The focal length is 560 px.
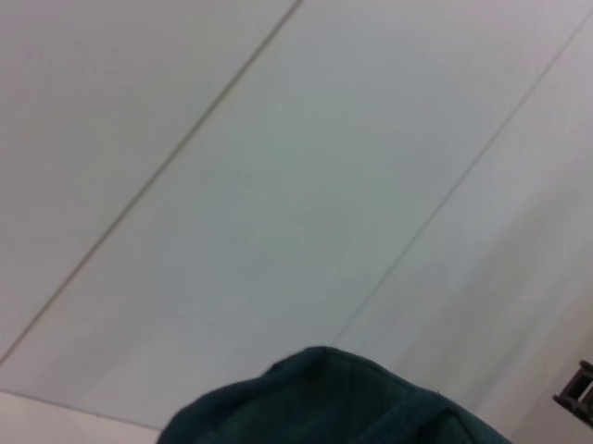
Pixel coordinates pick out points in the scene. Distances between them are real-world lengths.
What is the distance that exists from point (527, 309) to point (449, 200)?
50.6 centimetres

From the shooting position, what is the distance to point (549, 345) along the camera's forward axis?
4.368 feet

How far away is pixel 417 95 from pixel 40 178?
38.0cm

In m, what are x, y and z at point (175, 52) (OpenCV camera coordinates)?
(-0.082, -0.122, 0.403)

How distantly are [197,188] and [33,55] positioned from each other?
16.2cm

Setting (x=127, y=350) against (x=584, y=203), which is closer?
(x=127, y=350)

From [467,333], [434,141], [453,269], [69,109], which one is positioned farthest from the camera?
[467,333]

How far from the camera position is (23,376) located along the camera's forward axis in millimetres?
446

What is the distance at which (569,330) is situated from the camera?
1.382 m

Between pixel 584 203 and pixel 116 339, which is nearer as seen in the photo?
pixel 116 339

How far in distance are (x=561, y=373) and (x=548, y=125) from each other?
96.4cm

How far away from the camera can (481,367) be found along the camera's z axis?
110.1cm

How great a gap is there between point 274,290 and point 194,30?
0.285m

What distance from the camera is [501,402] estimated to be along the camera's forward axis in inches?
50.94

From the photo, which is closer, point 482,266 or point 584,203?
point 482,266

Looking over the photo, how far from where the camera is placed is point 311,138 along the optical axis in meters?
0.524

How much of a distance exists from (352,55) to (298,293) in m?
0.259

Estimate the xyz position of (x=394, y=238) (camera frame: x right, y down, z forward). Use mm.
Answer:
(126, 17, 690)

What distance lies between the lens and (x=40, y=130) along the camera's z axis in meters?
0.370

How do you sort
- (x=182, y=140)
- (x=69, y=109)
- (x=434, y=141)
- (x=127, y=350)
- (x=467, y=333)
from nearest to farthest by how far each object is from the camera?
(x=69, y=109) → (x=182, y=140) → (x=127, y=350) → (x=434, y=141) → (x=467, y=333)

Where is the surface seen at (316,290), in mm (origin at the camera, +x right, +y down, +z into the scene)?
(29, 76, 639)

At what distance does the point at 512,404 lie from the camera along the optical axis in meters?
1.354

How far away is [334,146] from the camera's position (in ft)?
1.801
